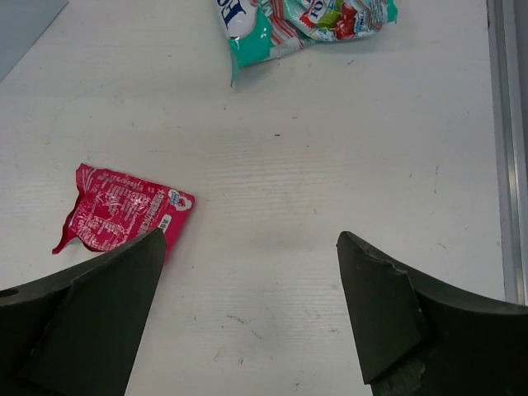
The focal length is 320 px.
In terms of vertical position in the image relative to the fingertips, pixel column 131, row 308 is further down.
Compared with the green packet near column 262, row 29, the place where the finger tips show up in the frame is lower.
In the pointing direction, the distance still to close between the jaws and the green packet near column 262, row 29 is 0.18 meters.
